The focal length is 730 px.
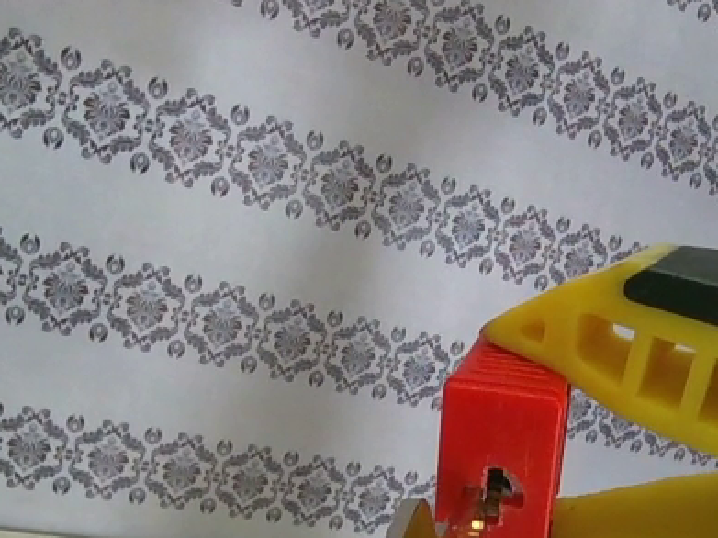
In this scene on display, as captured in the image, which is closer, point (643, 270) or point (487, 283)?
point (643, 270)

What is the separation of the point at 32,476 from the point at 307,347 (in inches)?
9.53

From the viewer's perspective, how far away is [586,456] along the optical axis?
2.351 ft

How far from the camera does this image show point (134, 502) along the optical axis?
60.0 cm

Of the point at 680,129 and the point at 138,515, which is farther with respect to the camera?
the point at 680,129

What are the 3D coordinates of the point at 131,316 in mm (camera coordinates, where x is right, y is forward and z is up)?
(-177, 569, -38)

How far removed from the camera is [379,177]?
59.7cm

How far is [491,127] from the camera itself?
0.61 meters

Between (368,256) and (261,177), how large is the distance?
0.357ft

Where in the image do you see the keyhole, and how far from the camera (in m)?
[496,493], 0.121 m

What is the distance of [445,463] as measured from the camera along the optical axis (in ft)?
0.40

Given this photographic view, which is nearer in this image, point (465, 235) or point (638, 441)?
point (465, 235)

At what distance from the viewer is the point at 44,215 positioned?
53.8cm

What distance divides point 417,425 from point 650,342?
561 millimetres

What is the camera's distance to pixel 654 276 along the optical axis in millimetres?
112

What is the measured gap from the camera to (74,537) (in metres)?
0.59

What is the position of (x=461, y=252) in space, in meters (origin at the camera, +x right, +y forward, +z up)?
(0.090, 0.631, 0.014)

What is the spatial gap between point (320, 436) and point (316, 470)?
0.112 feet
